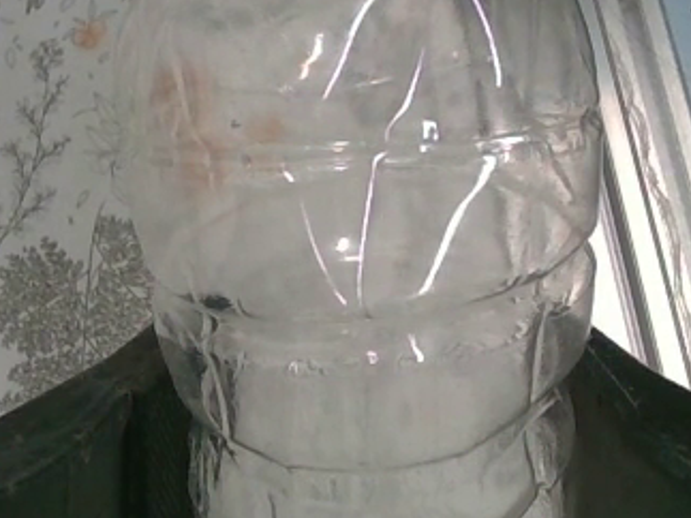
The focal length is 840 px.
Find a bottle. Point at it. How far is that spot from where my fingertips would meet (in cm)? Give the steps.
Where the fingertips would meet: pixel (381, 317), depth ≈ 14.9 cm
Bottle: pixel (356, 82), depth ≈ 8.8 cm
Ahead = object depth − fingertip depth = 8.8 − 14.9 = -6.1 cm
Right of the fingertips ≈ -0.3 cm
Down from the fingertips ≈ -3.2 cm
Total distance = √(ahead² + right² + down²) = √((-6.1)² + (-0.3)² + (-3.2)²) = 6.9 cm
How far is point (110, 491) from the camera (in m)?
0.09
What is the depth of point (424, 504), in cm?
9.1
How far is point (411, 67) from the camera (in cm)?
8.9
